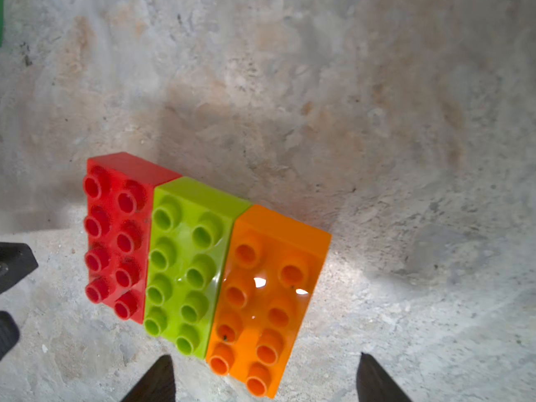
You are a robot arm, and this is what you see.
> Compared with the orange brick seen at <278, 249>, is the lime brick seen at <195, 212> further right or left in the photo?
left
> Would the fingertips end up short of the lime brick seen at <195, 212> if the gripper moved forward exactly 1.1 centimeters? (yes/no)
yes
